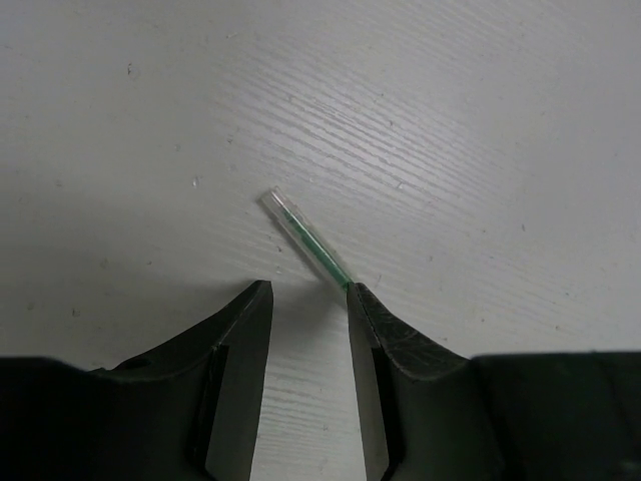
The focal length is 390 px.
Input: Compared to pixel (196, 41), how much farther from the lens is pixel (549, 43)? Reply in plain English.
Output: It's 3.9 cm farther away.
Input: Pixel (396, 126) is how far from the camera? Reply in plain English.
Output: The camera is 15.9 cm from pixel (396, 126).
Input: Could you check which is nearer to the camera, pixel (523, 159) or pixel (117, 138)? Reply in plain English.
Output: The closer one is pixel (117, 138).
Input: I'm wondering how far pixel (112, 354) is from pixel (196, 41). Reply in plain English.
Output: The distance is about 11.5 cm.
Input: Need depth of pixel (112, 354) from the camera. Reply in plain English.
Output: It's about 14.0 cm away.
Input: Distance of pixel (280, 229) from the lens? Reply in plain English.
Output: 15.1 cm or so.
